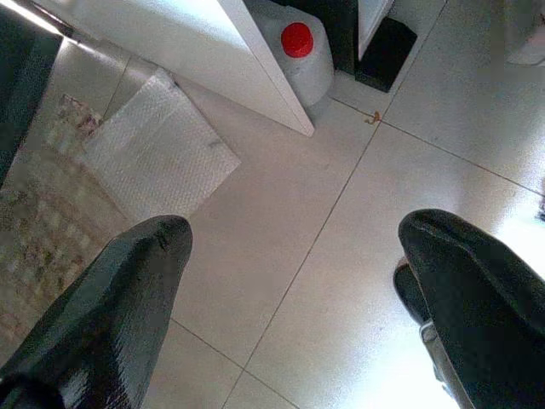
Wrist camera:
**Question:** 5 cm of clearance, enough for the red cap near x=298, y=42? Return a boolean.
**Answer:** true

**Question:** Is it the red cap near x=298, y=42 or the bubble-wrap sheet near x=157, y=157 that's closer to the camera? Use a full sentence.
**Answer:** Comparing how far the red cap near x=298, y=42 and the bubble-wrap sheet near x=157, y=157 are from the camera, the nearer is the red cap.

